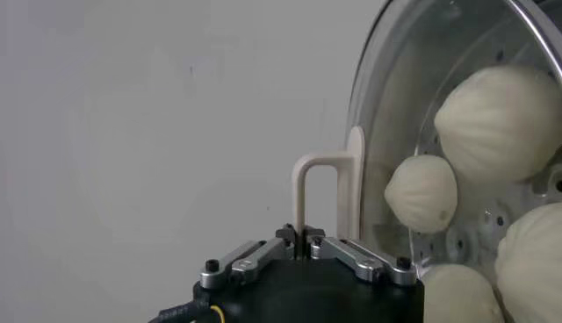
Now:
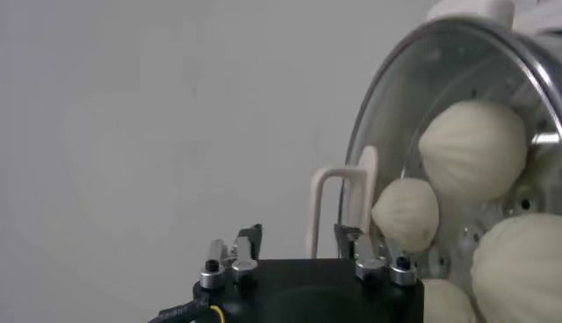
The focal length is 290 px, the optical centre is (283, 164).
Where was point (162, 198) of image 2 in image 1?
[170, 182]
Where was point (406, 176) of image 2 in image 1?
[420, 154]
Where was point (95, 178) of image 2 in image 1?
[102, 164]
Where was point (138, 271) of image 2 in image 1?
[152, 254]
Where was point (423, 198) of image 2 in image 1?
[440, 177]
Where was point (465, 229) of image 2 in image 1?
[487, 212]
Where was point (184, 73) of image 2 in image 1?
[183, 50]
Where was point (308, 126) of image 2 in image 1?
[316, 101]
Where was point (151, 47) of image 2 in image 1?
[146, 24]
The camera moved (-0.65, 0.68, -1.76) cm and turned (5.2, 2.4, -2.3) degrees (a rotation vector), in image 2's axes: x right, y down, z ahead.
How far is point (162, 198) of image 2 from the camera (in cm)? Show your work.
Same point in image 1: (170, 182)
Lens distortion: small
Corrected for the turn = (170, 182) rotated by (-5.2, -2.4, 2.3) degrees = (153, 204)
Disparity in x = 153 - 162 = -9 px, too small to triangulate
Depth by eye ≈ 50.5 cm
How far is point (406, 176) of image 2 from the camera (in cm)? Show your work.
Same point in image 1: (420, 154)
Lens distortion: small
Corrected for the turn = (420, 154) rotated by (-5.2, -2.4, 2.3) degrees = (405, 185)
Disparity in y = 185 - 176 = 9 px, too small to triangulate
Depth by eye ≈ 31.1 cm
